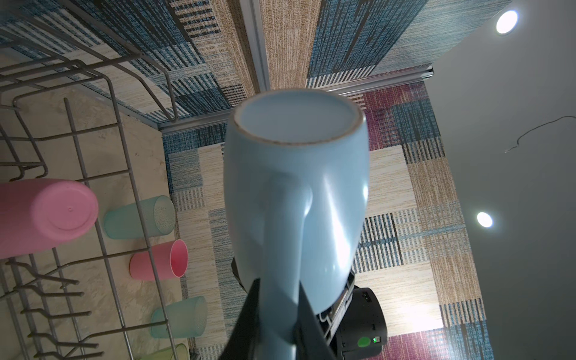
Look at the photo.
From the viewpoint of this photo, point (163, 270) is 44.0 centimetres away.
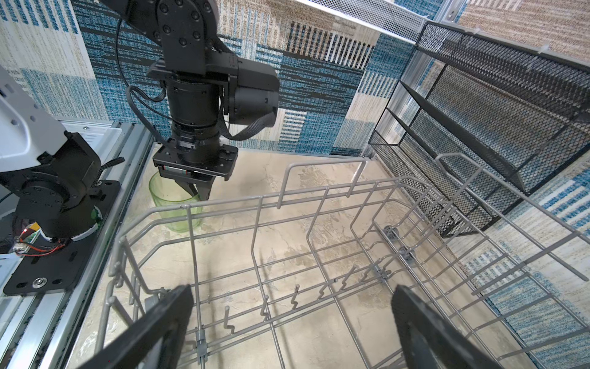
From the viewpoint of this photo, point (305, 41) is 52.9 centimetres away.
